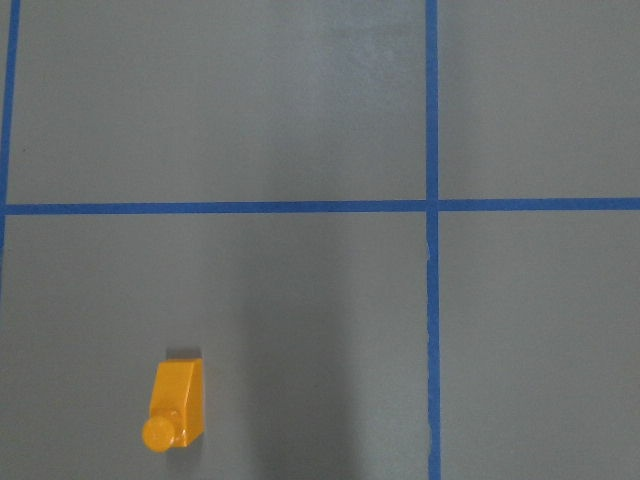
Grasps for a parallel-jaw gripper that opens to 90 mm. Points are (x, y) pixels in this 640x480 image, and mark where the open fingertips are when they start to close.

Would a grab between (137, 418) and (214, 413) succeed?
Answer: Yes

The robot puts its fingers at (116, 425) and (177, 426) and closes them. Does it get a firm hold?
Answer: No

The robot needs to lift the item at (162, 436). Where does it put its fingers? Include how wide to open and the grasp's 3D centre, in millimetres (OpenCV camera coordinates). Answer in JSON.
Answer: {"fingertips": [[143, 402], [204, 402]], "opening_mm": 52, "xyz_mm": [-121, 134, 378]}

